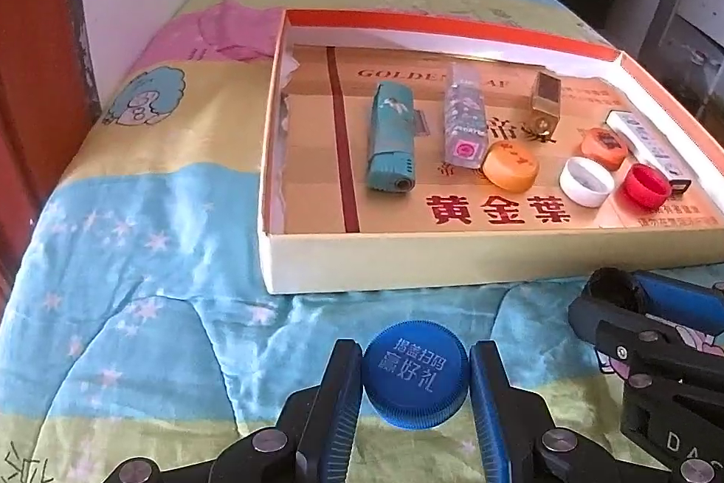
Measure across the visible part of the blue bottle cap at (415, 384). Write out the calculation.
Real span ≈ 3.0 cm
Edge pixels: (415, 320), (415, 429)
Apparent span = 429 − 320 = 109 px
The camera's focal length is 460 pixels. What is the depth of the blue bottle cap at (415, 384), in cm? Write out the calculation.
Distance from the camera = focal length × real span / apparent span = 460 × 3.0 / 109 = 12.7 cm
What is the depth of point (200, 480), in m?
0.07
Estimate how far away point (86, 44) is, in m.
0.21
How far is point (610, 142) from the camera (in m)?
0.27
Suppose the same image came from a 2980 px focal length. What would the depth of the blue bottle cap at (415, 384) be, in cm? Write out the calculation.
Distance from the camera = focal length × real span / apparent span = 2980 × 3.0 / 109 = 82.0 cm
